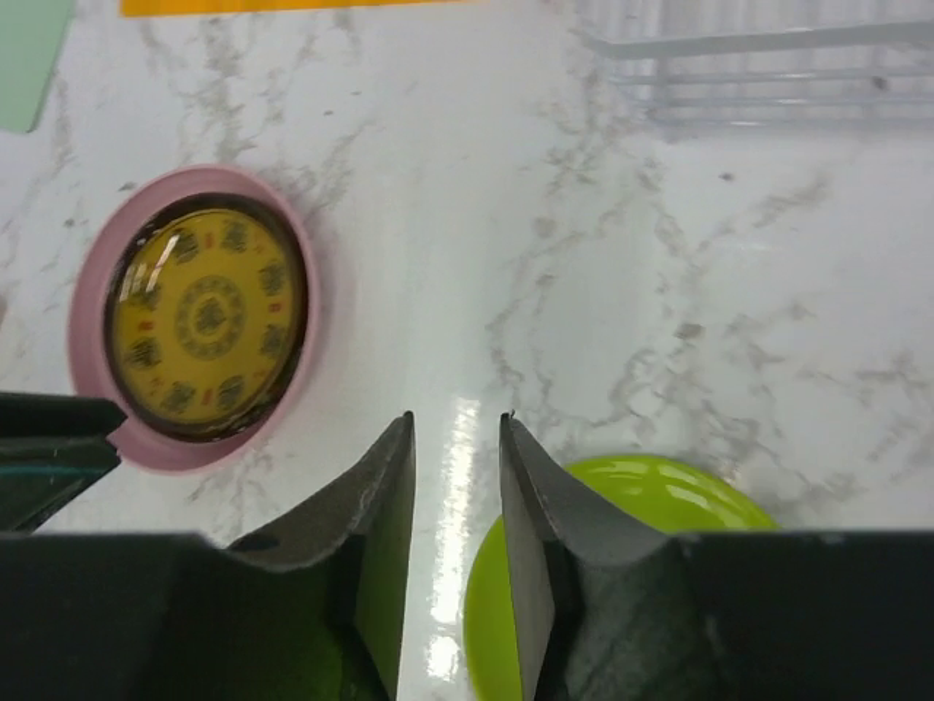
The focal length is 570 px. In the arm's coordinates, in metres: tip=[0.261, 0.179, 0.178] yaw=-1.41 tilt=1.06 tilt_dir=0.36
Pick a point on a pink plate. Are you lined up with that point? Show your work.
Pink plate: pixel (140, 444)
Going straight down, the gripper lands at: (563, 438)
Gap right in the image ≈ -0.265 m
Gap up in the image ≈ -0.004 m
Image right, in the arm's axes = (cos(yaw), sin(yaw)) = (cos(-1.41), sin(-1.41)) = (0.160, -0.987)
Image up, in the arm's axes = (-sin(yaw), cos(yaw)) = (0.987, 0.160)
Move = gap right × image right + gap up × image up = -0.265 × (0.160, -0.987) + (-0.004) × (0.987, 0.160) = (-0.046, 0.261) m
Goal = tip + move = (0.261, 0.179) + (-0.046, 0.261) = (0.215, 0.440) m
Distance to move = √((-0.046)² + 0.261²) = 0.265 m
Lined up (within 0.02 m)? 0.265 ≥ 0.02, so no
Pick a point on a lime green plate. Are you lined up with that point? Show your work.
Lime green plate: pixel (676, 497)
Going straight down, the gripper lands at: (563, 438)
Gap right in the image ≈ 0.054 m
Gap up in the image ≈ -0.028 m
Image right, in the arm's axes = (cos(yaw), sin(yaw)) = (cos(-1.41), sin(-1.41)) = (0.160, -0.987)
Image up, in the arm's axes = (-sin(yaw), cos(yaw)) = (0.987, 0.160)
Move = gap right × image right + gap up × image up = 0.054 × (0.160, -0.987) + (-0.028) × (0.987, 0.160) = (-0.019, -0.058) m
Goal = tip + move = (0.261, 0.179) + (-0.019, -0.058) = (0.242, 0.121) m
Distance to move = √((-0.019)² + (-0.058)²) = 0.061 m
Lined up (within 0.02 m)? 0.061 ≥ 0.02, so no
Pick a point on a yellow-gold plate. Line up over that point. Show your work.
Yellow-gold plate: pixel (206, 314)
Going straight down, the gripper lands at: (563, 438)
Gap right in the image ≈ -0.221 m
Gap up in the image ≈ 0.078 m
Image right, in the arm's axes = (cos(yaw), sin(yaw)) = (cos(-1.41), sin(-1.41)) = (0.160, -0.987)
Image up, in the arm's axes = (-sin(yaw), cos(yaw)) = (0.987, 0.160)
Move = gap right × image right + gap up × image up = -0.221 × (0.160, -0.987) + 0.078 × (0.987, 0.160) = (0.042, 0.231) m
Goal = tip + move = (0.261, 0.179) + (0.042, 0.231) = (0.303, 0.410) m
Distance to move = √(0.042² + 0.231²) = 0.235 m
Lined up already (within 0.02 m)? 0.235 ≥ 0.02, so no
